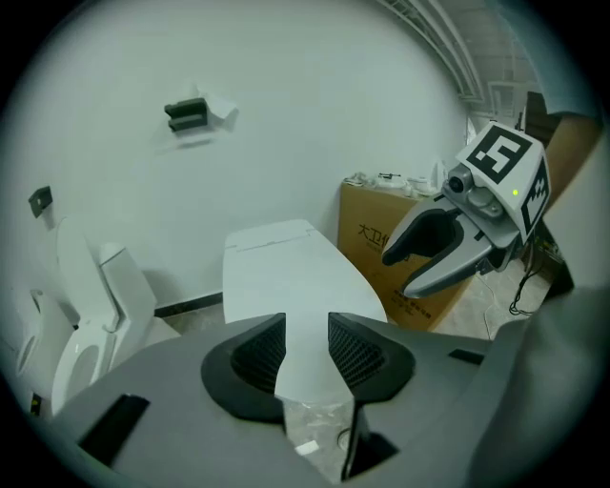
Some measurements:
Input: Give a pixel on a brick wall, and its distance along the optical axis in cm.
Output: Not in this picture.
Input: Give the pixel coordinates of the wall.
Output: column 315, row 115
